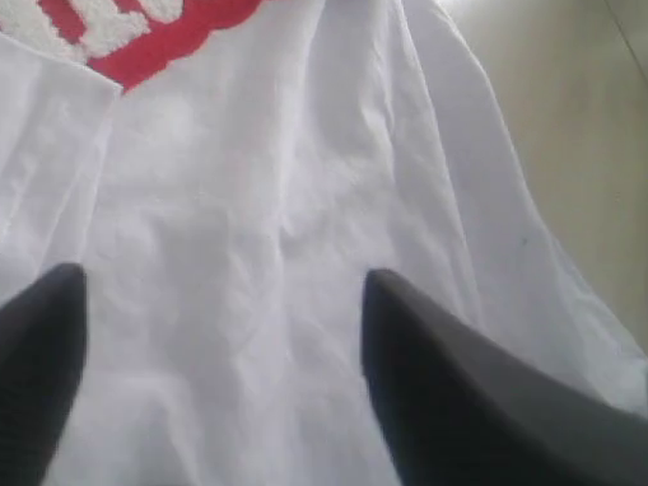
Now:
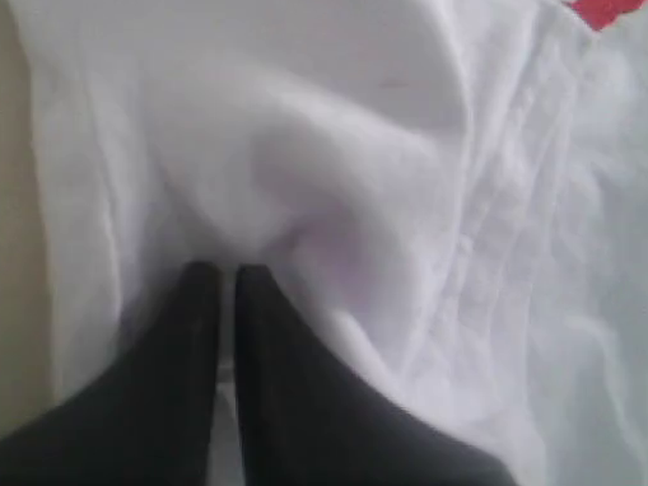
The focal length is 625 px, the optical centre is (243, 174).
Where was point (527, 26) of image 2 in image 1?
[27, 91]
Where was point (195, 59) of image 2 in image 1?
out of view
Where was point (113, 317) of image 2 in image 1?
out of view
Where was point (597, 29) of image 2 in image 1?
[127, 81]
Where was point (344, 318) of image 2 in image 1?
out of view
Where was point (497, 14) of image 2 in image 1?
out of view
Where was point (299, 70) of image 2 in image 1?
out of view
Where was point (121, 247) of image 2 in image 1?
out of view
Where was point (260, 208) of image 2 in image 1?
out of view
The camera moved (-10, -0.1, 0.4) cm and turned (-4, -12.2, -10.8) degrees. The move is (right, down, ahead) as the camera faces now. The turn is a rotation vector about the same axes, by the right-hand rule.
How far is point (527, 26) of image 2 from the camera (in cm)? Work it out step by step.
Match in image 1: (27, 91)
Lens distortion: small
Without the rotation = (27, 91) rotated by (4, 12.2, 10.8) degrees = (188, 25)
Parallax in x = 188 - 527 = -339 px
Pixels from centre = 188 - 243 = -55 px
Depth = (focal length * move right - pixels from centre * move ahead) / parallax = (625 * (-10) - (-55) * 0.4) / (-339) = (-6250 - (-22)) / (-339) = -6228 / (-339) = 18.4 cm
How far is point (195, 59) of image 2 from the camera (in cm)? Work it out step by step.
Match in image 1: out of view, so can't triangulate
Depth ≈ 13.4 cm
